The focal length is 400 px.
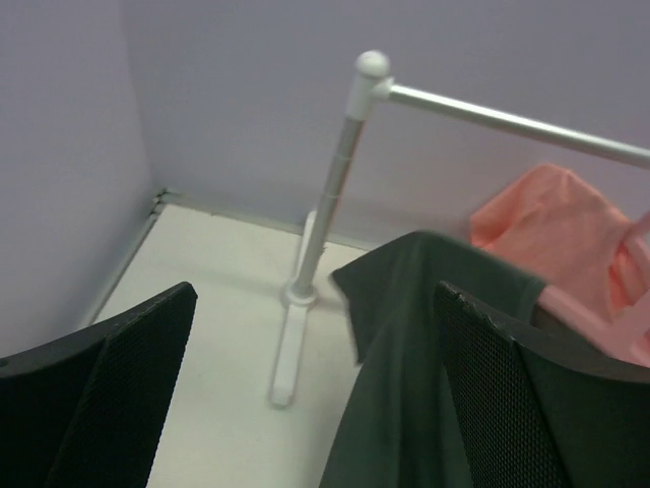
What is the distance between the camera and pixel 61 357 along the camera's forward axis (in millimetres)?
78

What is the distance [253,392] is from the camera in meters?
0.57

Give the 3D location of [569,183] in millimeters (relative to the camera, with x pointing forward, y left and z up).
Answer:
(557, -337, 90)

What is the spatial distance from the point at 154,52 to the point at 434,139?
1.472 ft

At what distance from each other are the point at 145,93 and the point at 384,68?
18.17 inches

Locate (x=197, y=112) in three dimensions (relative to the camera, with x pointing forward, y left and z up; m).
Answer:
(0.657, 0.224, 0.225)

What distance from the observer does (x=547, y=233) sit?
585 mm

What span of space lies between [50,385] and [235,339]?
1.859 ft

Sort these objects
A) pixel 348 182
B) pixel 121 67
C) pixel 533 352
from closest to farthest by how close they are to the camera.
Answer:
1. pixel 533 352
2. pixel 121 67
3. pixel 348 182

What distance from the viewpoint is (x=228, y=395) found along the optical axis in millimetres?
562

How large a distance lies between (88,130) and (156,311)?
552mm

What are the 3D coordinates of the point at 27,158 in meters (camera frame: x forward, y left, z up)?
(0.455, 0.354, 0.104)

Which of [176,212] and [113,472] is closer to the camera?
[113,472]

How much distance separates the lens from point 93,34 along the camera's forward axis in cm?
51.4

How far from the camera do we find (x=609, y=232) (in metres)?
0.48

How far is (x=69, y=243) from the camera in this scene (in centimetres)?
56.7

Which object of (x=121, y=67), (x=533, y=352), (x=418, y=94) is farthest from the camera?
(x=121, y=67)

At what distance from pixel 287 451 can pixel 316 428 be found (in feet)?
0.16

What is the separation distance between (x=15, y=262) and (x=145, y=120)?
12.73 inches

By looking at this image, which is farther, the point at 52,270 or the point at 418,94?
the point at 52,270

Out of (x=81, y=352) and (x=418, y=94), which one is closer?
(x=81, y=352)

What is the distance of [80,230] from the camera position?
58.7 cm

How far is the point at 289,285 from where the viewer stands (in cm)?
66.4
